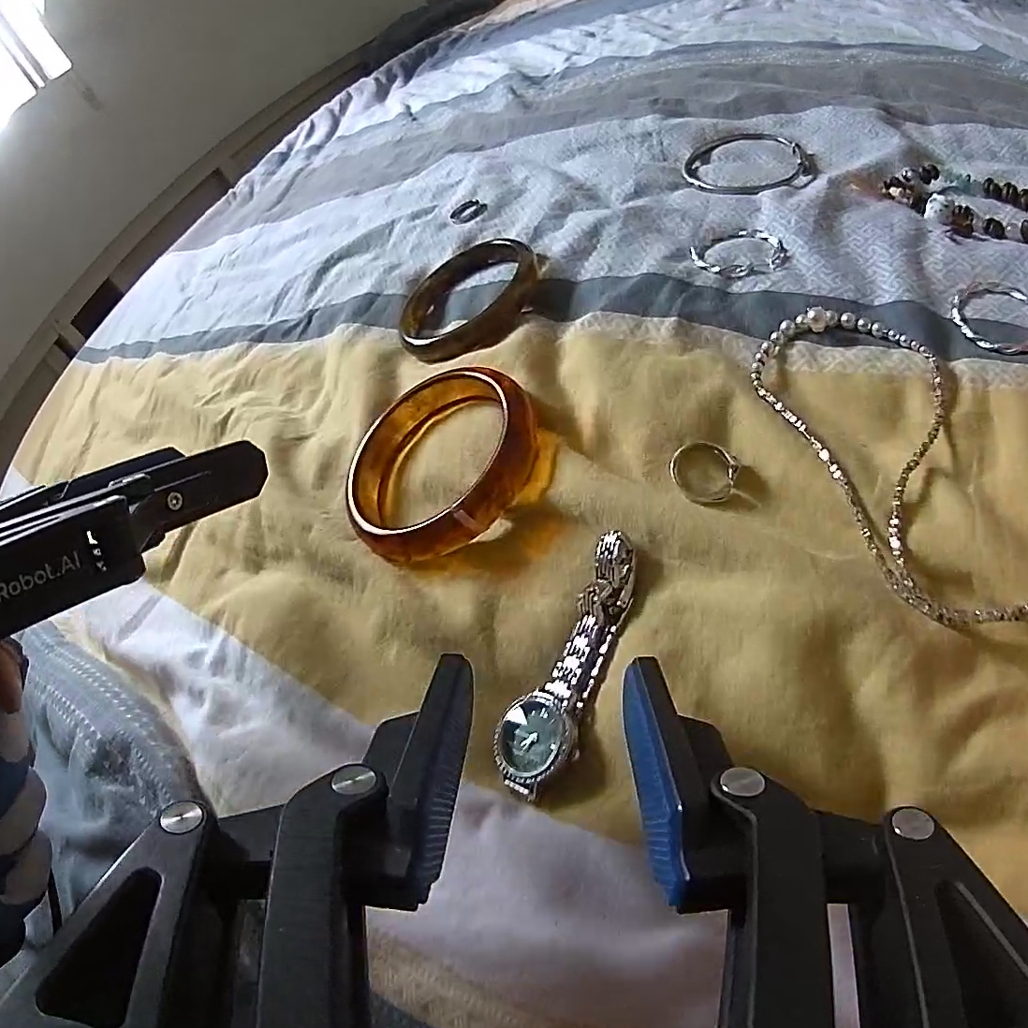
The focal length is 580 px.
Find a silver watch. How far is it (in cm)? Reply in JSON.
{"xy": [535, 744], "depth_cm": 13.9}
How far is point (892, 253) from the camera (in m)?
0.18
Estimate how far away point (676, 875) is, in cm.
6.5
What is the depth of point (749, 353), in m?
0.18
